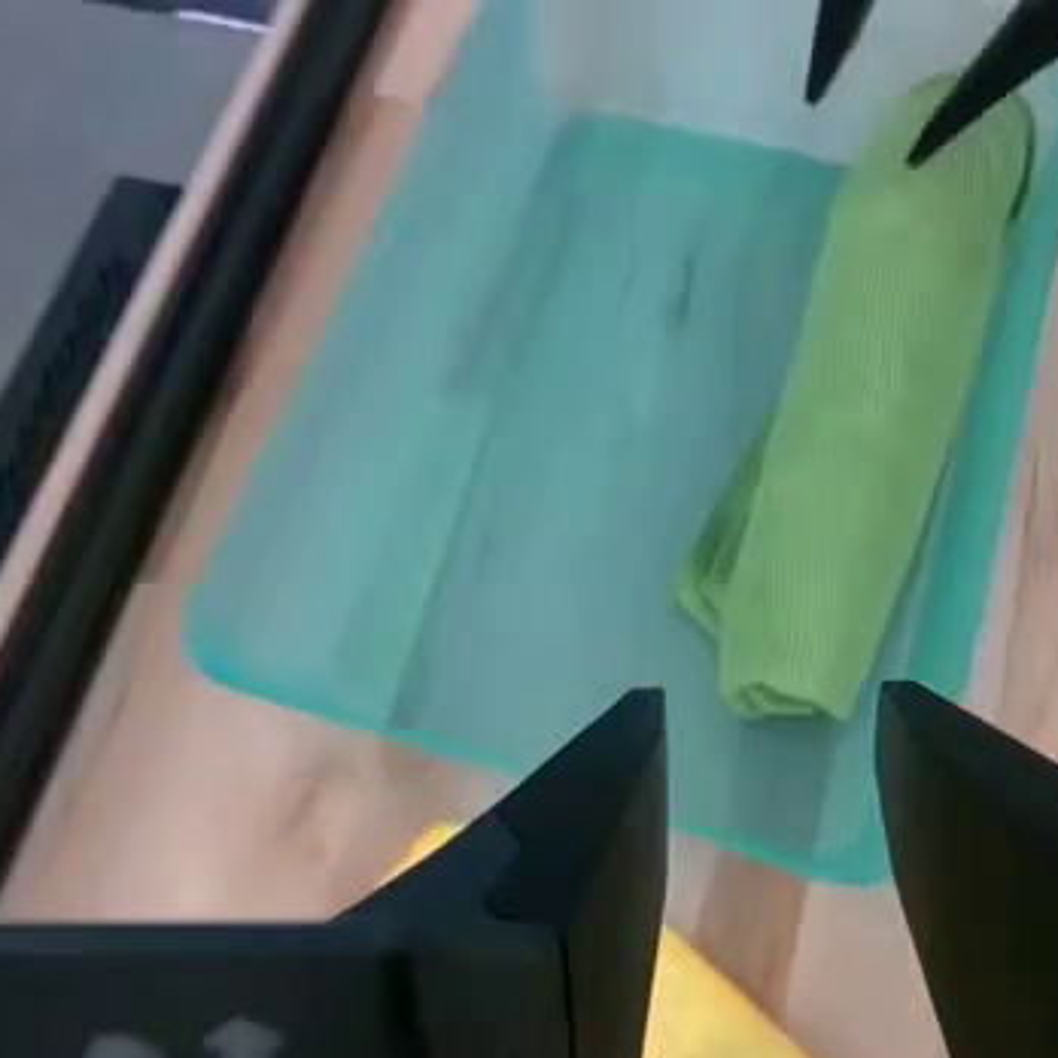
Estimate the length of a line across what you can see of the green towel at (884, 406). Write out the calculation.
Physical size ≈ 5.2 cm
Edges: (789, 368), (955, 435)
Size in pixels = √((955 - 789)² + (435 - 368)²) = 179 px
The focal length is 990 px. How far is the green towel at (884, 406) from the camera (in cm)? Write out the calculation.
Distance = focal length × physical size / size in pixels = 990 × 5.2 / 179 = 28.8 cm
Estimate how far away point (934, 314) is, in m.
0.275
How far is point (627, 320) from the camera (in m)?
0.335
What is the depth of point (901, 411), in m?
0.266
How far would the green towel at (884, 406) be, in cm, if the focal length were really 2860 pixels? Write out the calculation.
Distance = focal length × physical size / size in pixels = 2860 × 5.2 / 179 = 83.1 cm
